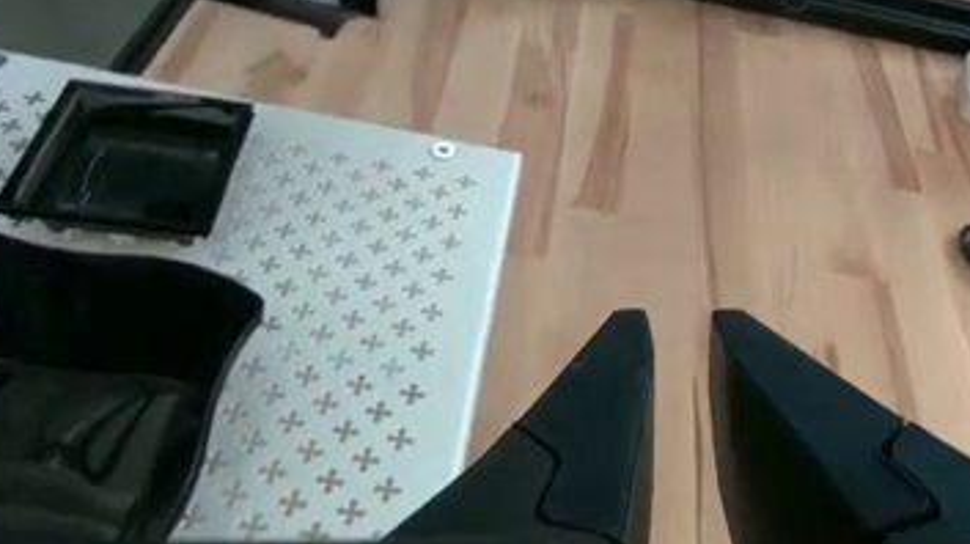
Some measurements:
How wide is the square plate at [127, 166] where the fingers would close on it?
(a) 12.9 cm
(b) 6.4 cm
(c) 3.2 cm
(b)
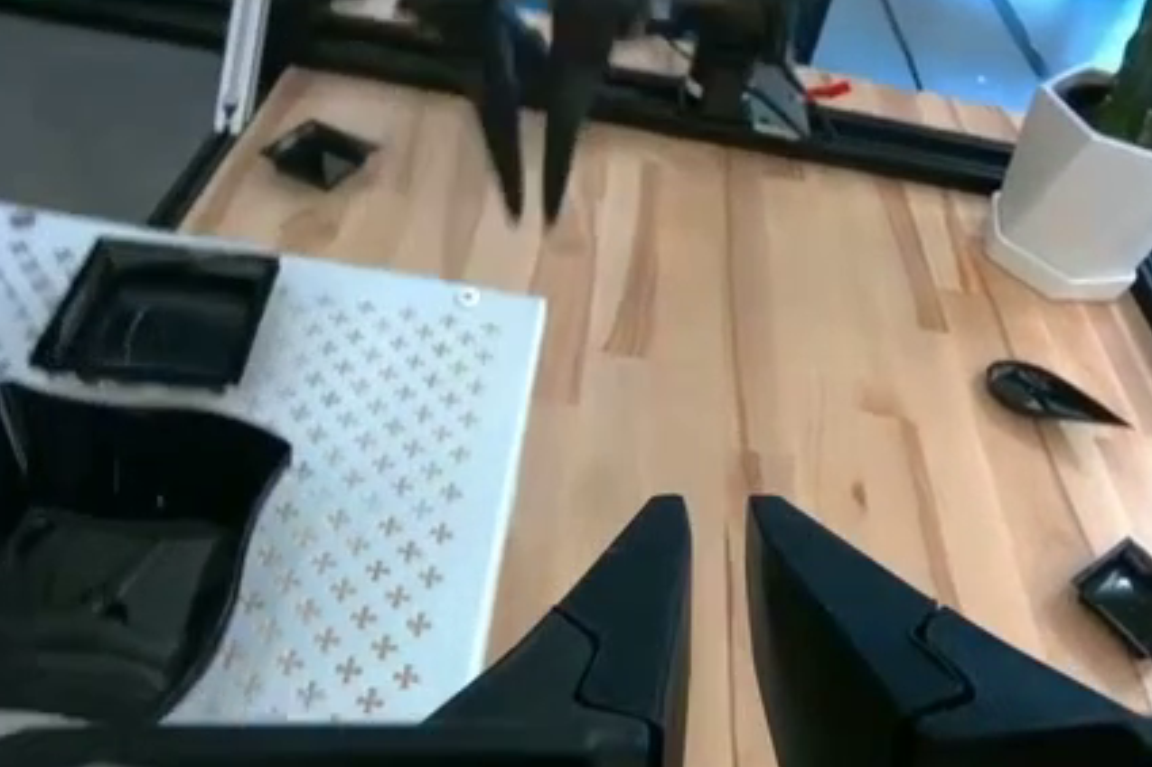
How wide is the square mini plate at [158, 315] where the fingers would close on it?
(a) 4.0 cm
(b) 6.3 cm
(b)
